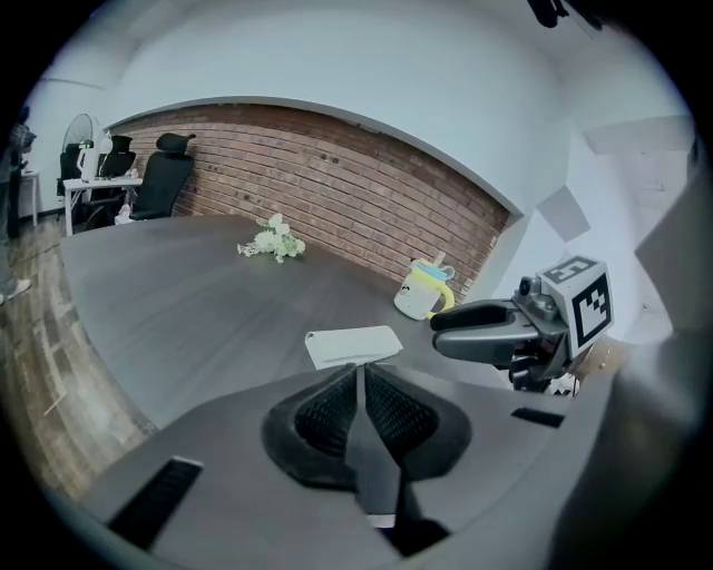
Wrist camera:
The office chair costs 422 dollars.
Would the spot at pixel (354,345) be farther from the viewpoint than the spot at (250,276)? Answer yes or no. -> No.
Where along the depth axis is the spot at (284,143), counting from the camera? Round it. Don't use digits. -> Twenty-nine inches.
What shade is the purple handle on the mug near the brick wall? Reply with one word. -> Yellow
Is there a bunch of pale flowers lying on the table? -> Yes, a bunch of pale flowers is lying on the table.
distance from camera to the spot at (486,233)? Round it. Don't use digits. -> Thirty-three inches.
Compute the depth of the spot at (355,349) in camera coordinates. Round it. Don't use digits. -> Nine inches.
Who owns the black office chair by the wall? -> I can't tell from the photo who owns the chair.
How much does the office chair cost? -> The office chair costs 422 dollars.
